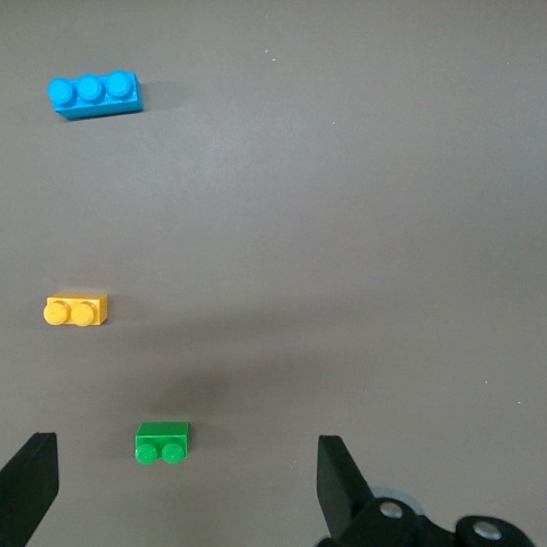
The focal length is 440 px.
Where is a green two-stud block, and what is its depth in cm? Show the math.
Pixel: (160, 439)
Opposite edges: (136, 443), (188, 443)
Span in the image = 188 - 136 = 52 px
Physical span: about 6.4 cm
Distance = focal length * physical span / span in the image = 440 * 6.4 / 52 = 54.2 cm
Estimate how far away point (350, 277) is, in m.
0.548
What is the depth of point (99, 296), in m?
0.545
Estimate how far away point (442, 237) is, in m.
0.541
